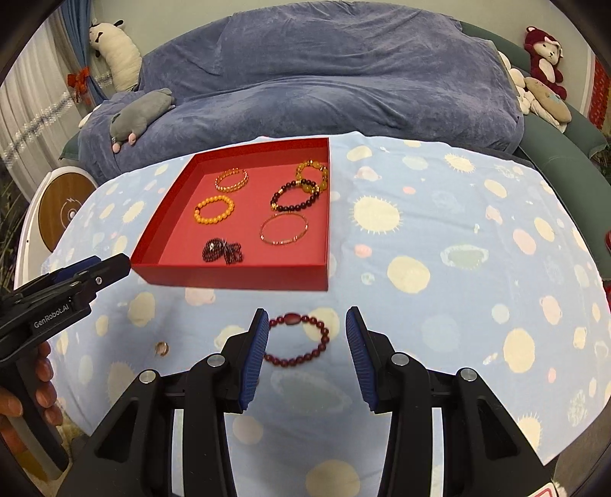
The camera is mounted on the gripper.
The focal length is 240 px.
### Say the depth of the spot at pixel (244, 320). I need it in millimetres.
228

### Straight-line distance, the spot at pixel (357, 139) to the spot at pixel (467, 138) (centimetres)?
69.5

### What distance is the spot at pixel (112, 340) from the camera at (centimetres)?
22.3

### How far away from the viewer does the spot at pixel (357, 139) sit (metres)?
0.401

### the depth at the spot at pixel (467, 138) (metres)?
0.715

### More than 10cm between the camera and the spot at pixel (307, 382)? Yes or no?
yes

